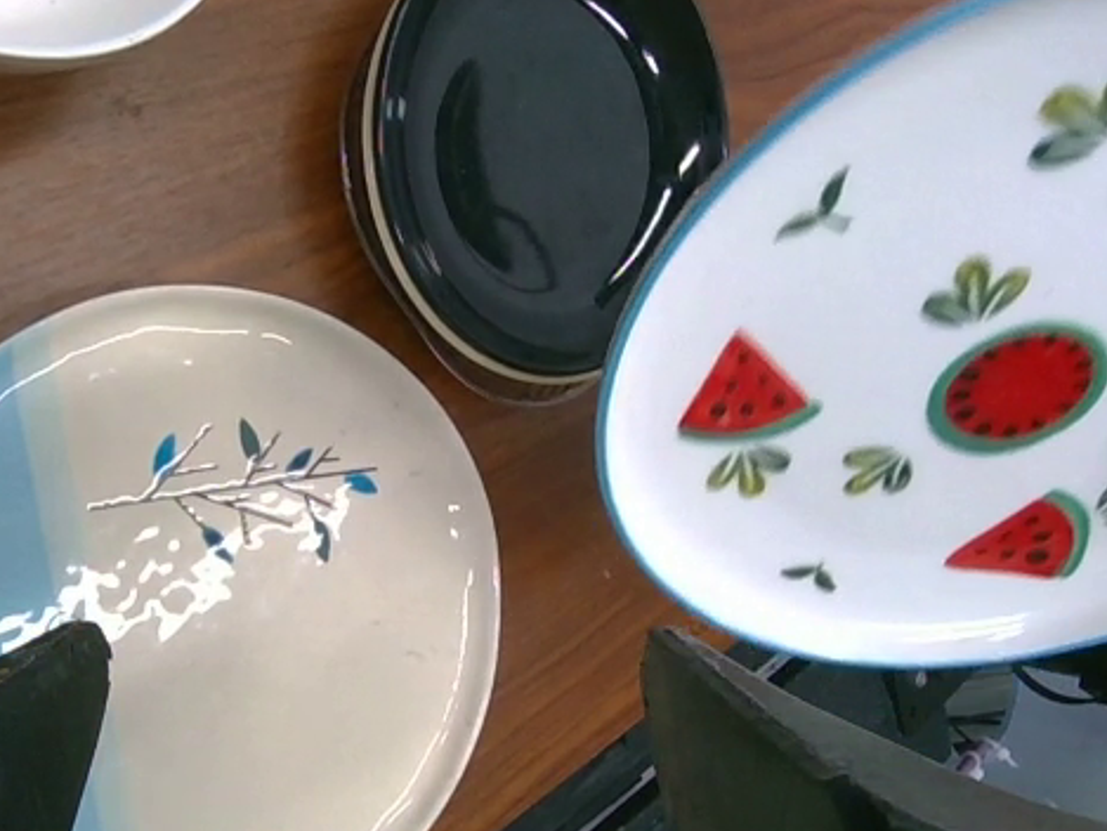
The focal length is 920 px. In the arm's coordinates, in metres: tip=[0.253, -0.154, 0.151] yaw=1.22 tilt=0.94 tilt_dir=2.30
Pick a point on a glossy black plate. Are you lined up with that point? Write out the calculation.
Glossy black plate: pixel (546, 95)
Where the gripper would land if lowered straight down: (135, 558)
Gap right in the image ~ 0.134 m
Gap up in the image ~ 0.151 m
Image right, in the arm's axes = (cos(yaw), sin(yaw)) = (cos(1.22), sin(1.22)) = (0.344, 0.939)
Image up, in the arm's axes = (-sin(yaw), cos(yaw)) = (-0.939, 0.344)
Move = gap right * image right + gap up * image up = 0.134 * (0.344, 0.939) + 0.151 * (-0.939, 0.344) = (-0.096, 0.178) m
Goal = tip + move = (0.253, -0.154) + (-0.096, 0.178) = (0.157, 0.024) m
Distance to move = sqrt((-0.096)**2 + 0.178**2) = 0.202 m
Lined up (within 0.02 m)? 0.202 >= 0.02, so no
